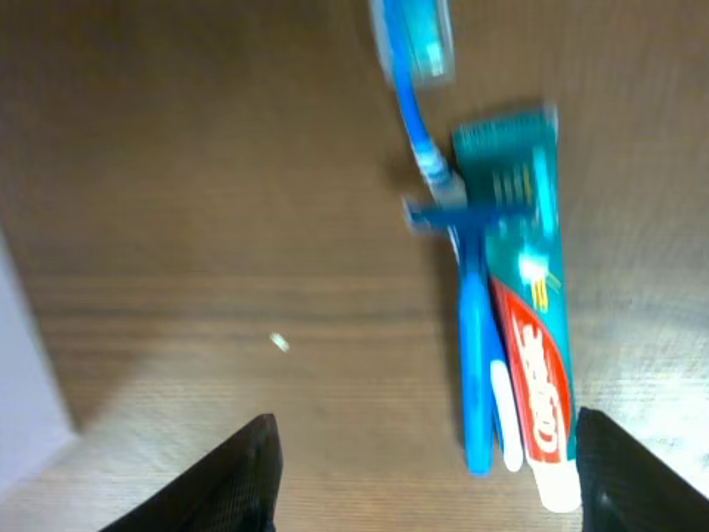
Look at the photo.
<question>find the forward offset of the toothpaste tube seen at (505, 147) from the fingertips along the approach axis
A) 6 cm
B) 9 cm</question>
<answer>B</answer>
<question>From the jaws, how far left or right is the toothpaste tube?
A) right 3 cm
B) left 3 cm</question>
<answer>A</answer>
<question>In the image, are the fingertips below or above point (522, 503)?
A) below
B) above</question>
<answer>B</answer>
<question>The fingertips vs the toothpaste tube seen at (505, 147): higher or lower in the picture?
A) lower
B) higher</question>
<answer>A</answer>
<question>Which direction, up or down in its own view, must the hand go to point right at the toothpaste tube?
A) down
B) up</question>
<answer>B</answer>
